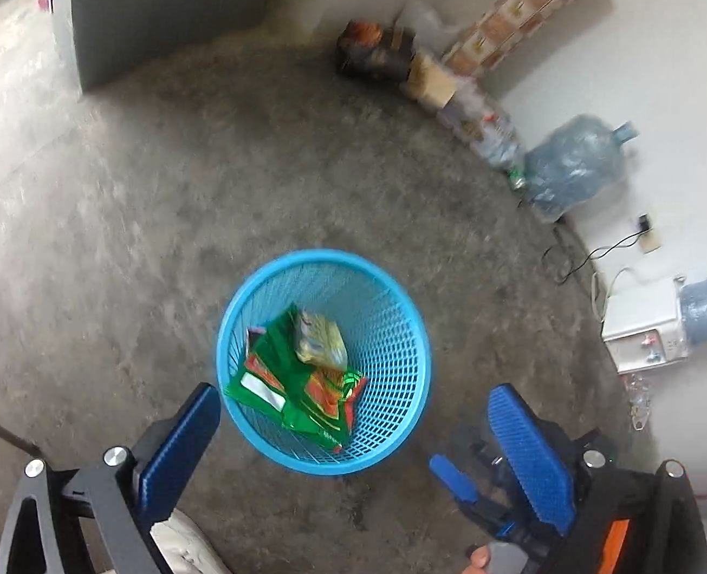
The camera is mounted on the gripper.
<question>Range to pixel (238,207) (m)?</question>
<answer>0.573 m</answer>
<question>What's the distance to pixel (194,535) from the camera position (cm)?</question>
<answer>35.1 cm</answer>
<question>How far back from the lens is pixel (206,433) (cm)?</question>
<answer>9.2 cm</answer>
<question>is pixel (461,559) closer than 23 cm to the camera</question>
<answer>no</answer>
